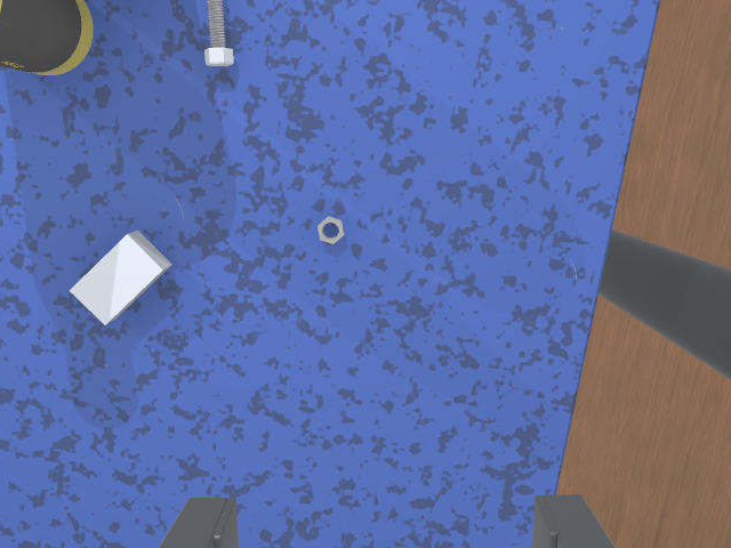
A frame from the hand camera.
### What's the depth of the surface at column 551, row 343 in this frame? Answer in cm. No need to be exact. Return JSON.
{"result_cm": 40}

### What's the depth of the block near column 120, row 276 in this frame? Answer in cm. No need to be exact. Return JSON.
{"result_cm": 37}

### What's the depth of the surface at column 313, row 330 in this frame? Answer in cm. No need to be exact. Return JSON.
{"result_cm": 40}

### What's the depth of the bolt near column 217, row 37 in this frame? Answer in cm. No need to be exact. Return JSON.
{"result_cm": 36}

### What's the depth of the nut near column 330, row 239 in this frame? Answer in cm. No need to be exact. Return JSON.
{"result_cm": 38}

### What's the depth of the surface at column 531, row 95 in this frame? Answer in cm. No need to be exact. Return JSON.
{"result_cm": 37}

